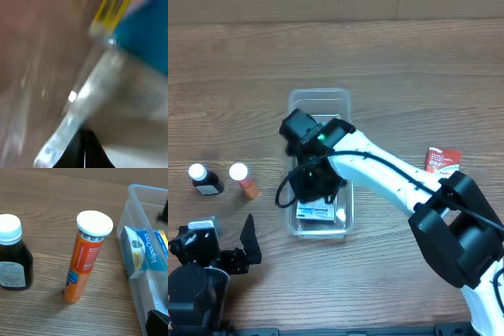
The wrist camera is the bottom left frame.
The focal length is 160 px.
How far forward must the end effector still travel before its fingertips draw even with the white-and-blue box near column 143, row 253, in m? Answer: Looks like 0.171 meters.
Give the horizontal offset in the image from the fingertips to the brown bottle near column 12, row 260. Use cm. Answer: For the brown bottle near column 12, row 260: 6.5 centimeters to the left.
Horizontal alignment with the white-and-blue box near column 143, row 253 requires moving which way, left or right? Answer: The white-and-blue box near column 143, row 253? right.
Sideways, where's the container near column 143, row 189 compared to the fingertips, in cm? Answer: 14.3 centimeters to the right, approximately.
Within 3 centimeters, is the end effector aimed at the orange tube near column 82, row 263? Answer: Yes.
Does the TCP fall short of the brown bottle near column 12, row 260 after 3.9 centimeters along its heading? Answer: Yes.
